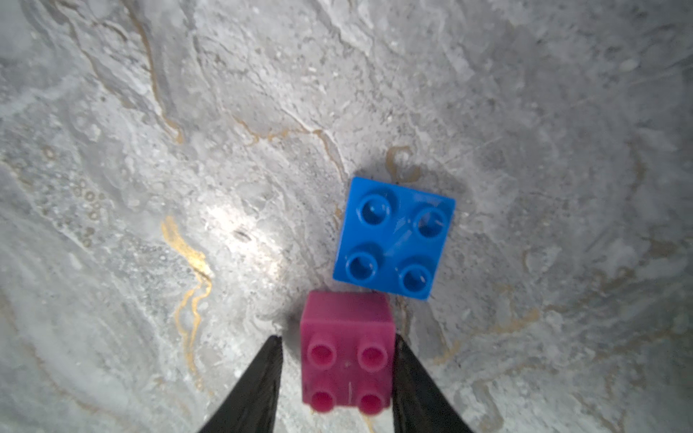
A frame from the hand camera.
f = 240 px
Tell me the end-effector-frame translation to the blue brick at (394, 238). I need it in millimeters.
It's 19 mm to the right, 44 mm up and 6 mm forward in the gripper's frame.
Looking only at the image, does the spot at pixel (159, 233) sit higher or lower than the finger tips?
The spot at pixel (159, 233) is higher in the image.
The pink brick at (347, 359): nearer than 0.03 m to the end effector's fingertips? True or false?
True.
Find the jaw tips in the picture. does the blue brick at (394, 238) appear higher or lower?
The blue brick at (394, 238) is higher in the picture.
